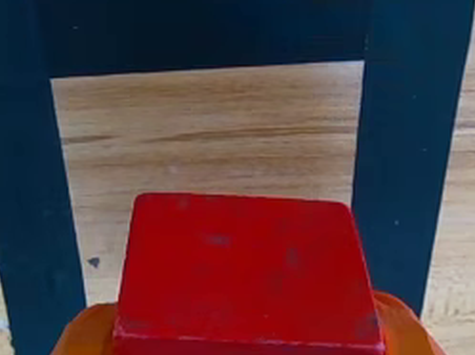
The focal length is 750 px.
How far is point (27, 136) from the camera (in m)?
0.16
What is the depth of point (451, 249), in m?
0.17
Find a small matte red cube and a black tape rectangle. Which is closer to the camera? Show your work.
Small matte red cube: at (248, 334), depth ≈ 11.5 cm
Black tape rectangle: at (248, 12), depth ≈ 14.2 cm
Comparison: 11.5 < 14.2
Closer: small matte red cube
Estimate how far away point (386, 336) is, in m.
0.12
